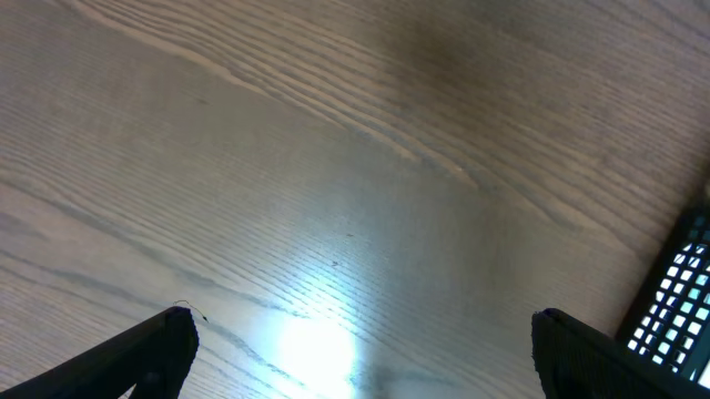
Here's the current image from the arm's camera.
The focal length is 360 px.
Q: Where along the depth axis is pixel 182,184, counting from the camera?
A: I'd estimate 14.0 inches.
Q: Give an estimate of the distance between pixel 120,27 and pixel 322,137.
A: About 9.1 inches apart.
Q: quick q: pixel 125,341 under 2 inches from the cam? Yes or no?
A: No.
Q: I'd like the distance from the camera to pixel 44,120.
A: About 14.3 inches.
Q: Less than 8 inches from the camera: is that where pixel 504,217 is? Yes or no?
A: No.
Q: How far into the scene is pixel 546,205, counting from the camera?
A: 13.3 inches.
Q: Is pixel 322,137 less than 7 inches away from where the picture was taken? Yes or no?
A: No.
